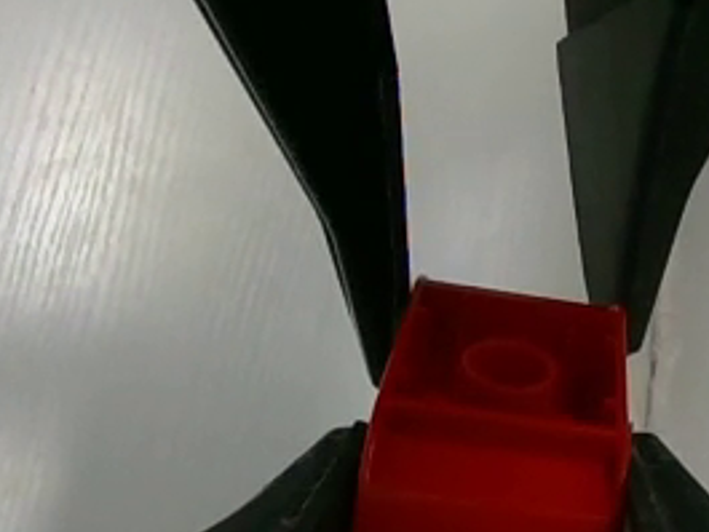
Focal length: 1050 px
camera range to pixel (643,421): 44 centimetres
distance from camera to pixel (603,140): 15 centimetres
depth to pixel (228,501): 38 centimetres
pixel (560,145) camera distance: 47 centimetres
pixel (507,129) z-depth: 47 centimetres
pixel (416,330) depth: 15 centimetres
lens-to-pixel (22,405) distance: 38 centimetres
